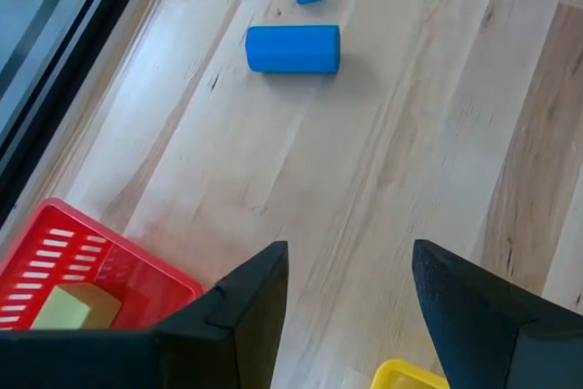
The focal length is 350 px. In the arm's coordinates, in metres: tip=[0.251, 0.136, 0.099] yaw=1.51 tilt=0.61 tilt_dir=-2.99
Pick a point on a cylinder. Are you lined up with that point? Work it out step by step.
Cylinder: at (288, 49)
Where the gripper would land if it went straight down: (366, 273)
Gap right in the picture: about -0.046 m
Gap up in the picture: about 0.144 m
Picture right, in the arm's axes = (cos(yaw), sin(yaw)) = (cos(1.51), sin(1.51)) = (0.061, 0.998)
Picture up, in the arm's axes = (-sin(yaw), cos(yaw)) = (-0.998, 0.061)
Move = gap right * picture right + gap up * picture up = -0.046 * (0.061, 0.998) + 0.144 * (-0.998, 0.061) = (-0.147, -0.037) m
Target = tip + move = (0.251, 0.136) + (-0.147, -0.037) = (0.104, 0.099) m
Distance to move = sqrt((-0.147)^2 + (-0.037)^2) = 0.152 m
Lined up (within 0.02 m)? 0.152 >= 0.02, so no
